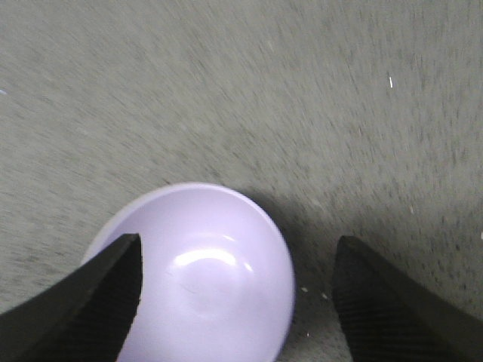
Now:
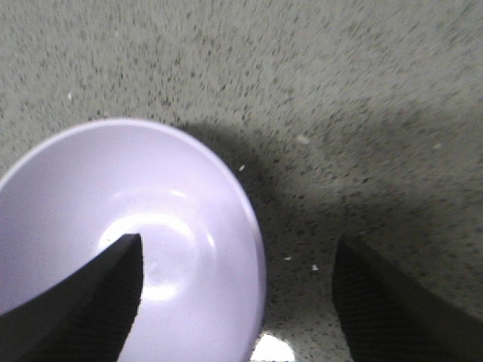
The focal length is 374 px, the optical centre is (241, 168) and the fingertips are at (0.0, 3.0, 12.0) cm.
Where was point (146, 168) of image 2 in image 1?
[207, 219]
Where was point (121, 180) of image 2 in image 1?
[188, 228]
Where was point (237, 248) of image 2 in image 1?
[272, 280]
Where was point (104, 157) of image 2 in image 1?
[179, 211]
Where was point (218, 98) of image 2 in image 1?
[255, 172]
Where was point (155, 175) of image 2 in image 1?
[212, 224]
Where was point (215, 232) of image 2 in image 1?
[255, 267]
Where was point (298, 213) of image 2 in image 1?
[313, 256]
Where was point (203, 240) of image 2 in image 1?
[245, 274]
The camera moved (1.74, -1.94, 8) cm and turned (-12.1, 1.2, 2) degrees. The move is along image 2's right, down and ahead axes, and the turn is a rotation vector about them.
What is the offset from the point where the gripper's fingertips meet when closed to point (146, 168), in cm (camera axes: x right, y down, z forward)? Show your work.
Match in image 1: (207, 219)
Lens distortion: small
Corrected for the turn = (207, 219) rotated by (12.1, -1.2, -2) degrees = (200, 141)
Parallax in x = 200 − 146 = 54 px
Pixels from centre = 200 − 241 = -41 px
Depth = (focal length × move right − pixels from centre × move ahead) / parallax = (374 × 1.74 − (-41) × 8) / 54 = (650.76 − (-328)) / 54 = 978.76 / 54 = 18.1 cm
Right of the camera = (x − centre x) × depth / focal length = (146 − 241) × 18.1 / 374 = -4.6 cm
Down from the camera = (y − centre y) × depth / focal length = (168 − 168) × 18.1 / 374 = 0.0 cm
Offset = (right, down, depth) − fingertips = (-4.6, 0.0, 18.1) − (0.0, 3.0, 12.0) = (-4.6, -3.0, 6.1) cm
Would the fingertips close on that exact spot? no
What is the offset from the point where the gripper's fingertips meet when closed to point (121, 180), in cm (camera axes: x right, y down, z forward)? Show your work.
Match in image 1: (188, 228)
Lens distortion: small
Corrected for the turn = (188, 228) rotated by (12.1, -1.2, -2) degrees = (181, 150)
Parallax in x = 181 − 121 = 60 px
Pixels from centre = 181 − 241 = -60 px
Depth = (focal length × move right − pixels from centre × move ahead) / parallax = (374 × 1.74 − (-60) × 8) / 60 = (650.76 − (-480)) / 60 = 1130.76 / 60 = 18.8 cm
Right of the camera = (x − centre x) × depth / focal length = (121 − 241) × 18.8 / 374 = -6.0 cm
Down from the camera = (y − centre y) × depth / focal length = (180 − 168) × 18.8 / 374 = 0.6 cm
Offset = (right, down, depth) − fingertips = (-6.0, 0.6, 18.8) − (0.0, 3.0, 12.0) = (-6.0, -2.4, 6.8) cm
Would the fingertips close on that exact spot? no
